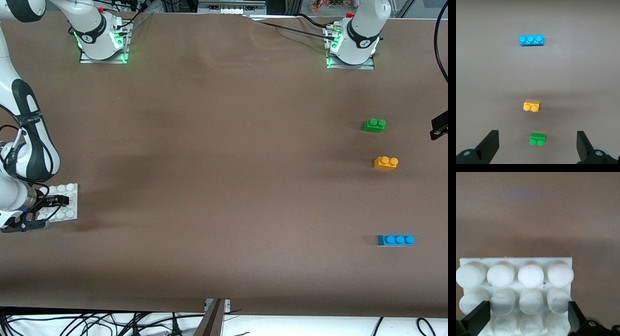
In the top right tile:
I'm wondering how far the blue three-stud brick near (531,40) is from the green brick near (537,138). No need to be exact.
Answer: The green brick near (537,138) and the blue three-stud brick near (531,40) sit about 0.41m from each other.
Any idea how wide the green brick near (537,138) is? No need to be exact.
Answer: To grasp the green brick near (537,138), the gripper must open about 0.06m.
